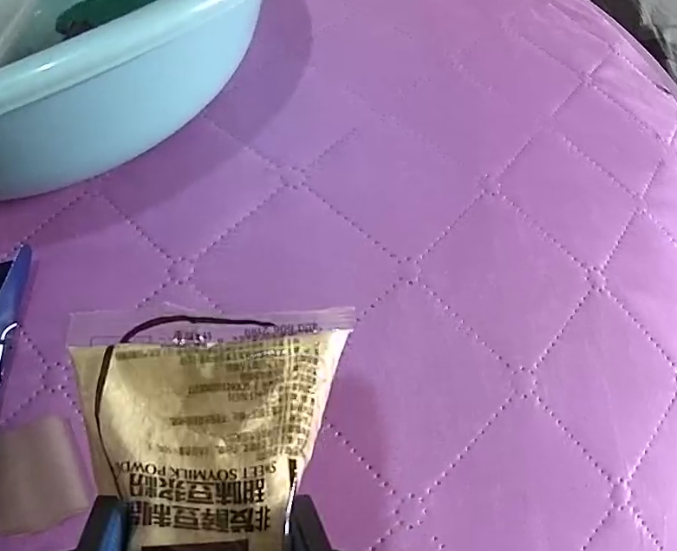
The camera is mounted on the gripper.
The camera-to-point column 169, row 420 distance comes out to 11.9 cm.
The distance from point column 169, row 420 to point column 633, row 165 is 25.5 cm.
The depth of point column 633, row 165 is 24.8 cm.
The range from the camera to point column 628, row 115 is 26.6 cm.
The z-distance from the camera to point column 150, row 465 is 11.2 cm.
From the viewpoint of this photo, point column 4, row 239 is 19.0 cm away.
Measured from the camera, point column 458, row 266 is 20.4 cm away.
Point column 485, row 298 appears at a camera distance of 20.0 cm.
